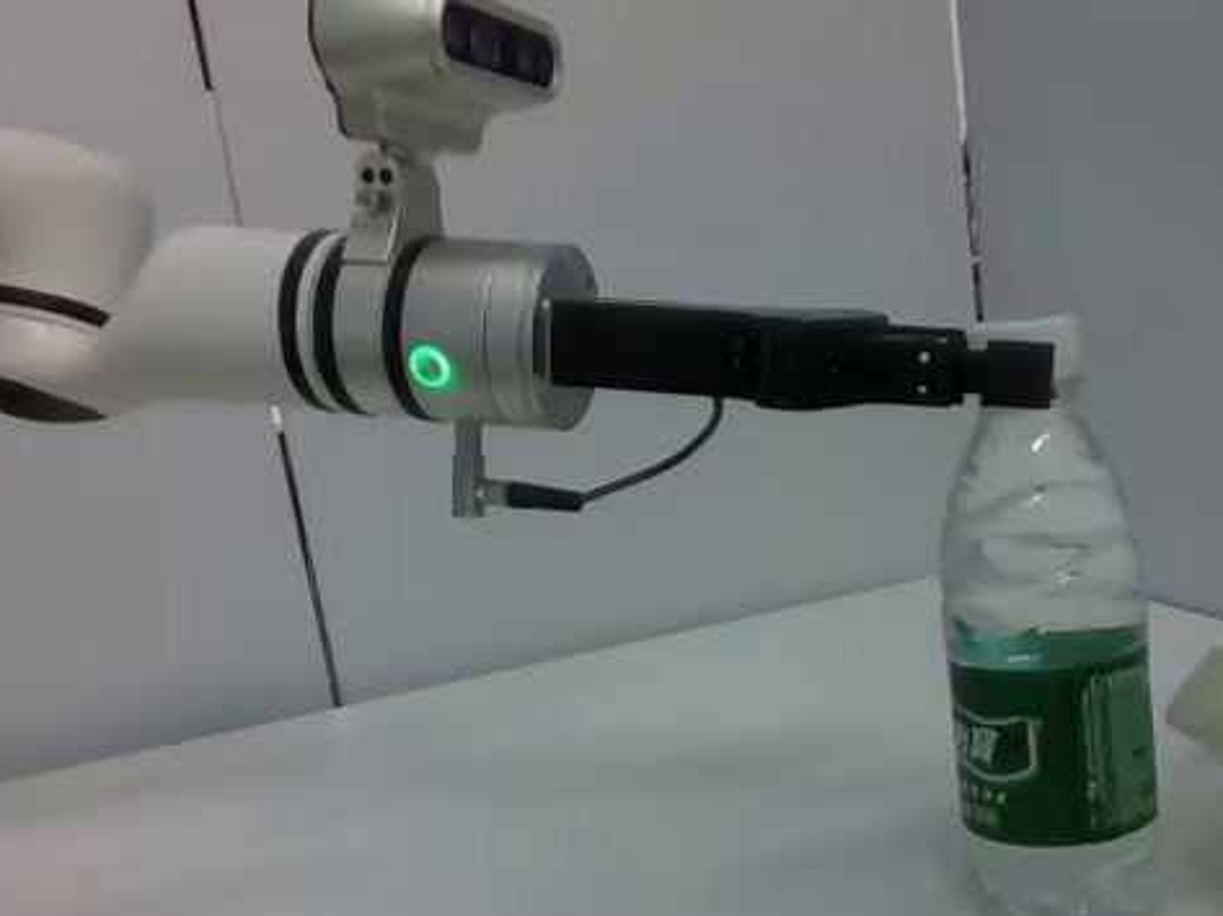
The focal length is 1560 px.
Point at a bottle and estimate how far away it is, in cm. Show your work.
Pixel: (1045, 601)
Endpoints: (948, 636), (1146, 618)
Apparent size = sqrt((1146 - 948)**2 + (636 - 618)**2) = 199 px
True size ~ 5.6 cm
Depth = focal length * true size / apparent size = 1560 * 5.6 / 199 = 43.9 cm
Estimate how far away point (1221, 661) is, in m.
0.517
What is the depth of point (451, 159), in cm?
78.5
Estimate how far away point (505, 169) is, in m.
0.796
